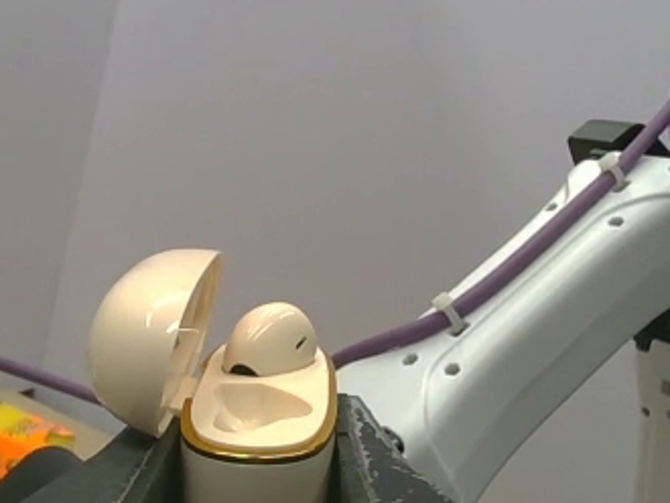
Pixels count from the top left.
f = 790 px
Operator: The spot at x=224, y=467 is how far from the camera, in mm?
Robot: Looks like 106 mm.
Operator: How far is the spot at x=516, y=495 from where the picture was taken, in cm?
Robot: 79.4 cm from the camera.
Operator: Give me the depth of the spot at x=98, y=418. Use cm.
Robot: 98.8 cm from the camera.
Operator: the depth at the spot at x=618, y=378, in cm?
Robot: 75.8 cm from the camera.
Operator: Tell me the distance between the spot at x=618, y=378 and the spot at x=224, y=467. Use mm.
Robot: Approximately 717 mm.
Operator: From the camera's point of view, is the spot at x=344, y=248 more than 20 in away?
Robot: yep
